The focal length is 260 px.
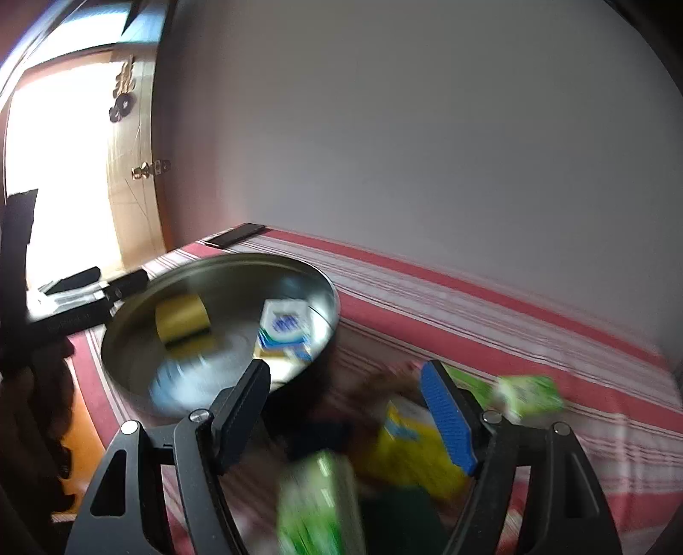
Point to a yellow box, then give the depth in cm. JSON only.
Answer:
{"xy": [406, 448], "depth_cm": 15.3}

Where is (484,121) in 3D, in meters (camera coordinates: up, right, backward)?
(0.300, 0.244, -0.333)

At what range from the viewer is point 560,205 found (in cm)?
32.7

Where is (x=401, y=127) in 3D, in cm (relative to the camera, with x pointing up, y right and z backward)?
(31.3, 10.8, -41.2)

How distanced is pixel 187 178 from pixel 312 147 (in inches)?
22.95

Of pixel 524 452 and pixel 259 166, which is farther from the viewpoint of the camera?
pixel 259 166

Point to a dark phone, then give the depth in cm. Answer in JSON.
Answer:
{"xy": [235, 235], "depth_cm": 59.5}

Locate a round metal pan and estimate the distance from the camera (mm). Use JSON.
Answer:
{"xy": [128, 320], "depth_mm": 236}

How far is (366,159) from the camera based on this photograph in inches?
18.78

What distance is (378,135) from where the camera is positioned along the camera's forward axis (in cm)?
44.1

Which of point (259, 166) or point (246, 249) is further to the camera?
point (259, 166)

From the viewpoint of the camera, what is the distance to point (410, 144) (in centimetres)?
42.2

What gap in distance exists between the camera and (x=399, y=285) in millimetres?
419

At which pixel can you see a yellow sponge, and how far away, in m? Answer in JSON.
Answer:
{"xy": [182, 320], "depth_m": 0.266}

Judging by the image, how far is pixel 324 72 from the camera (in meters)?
0.413

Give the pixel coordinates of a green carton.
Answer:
(320,504)

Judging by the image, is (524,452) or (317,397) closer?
(524,452)

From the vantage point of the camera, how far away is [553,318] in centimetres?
34.6

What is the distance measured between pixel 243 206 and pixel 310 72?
1.395ft

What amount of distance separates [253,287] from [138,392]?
0.692ft

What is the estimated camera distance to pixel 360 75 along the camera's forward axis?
0.389 metres

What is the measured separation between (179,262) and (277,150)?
0.352m
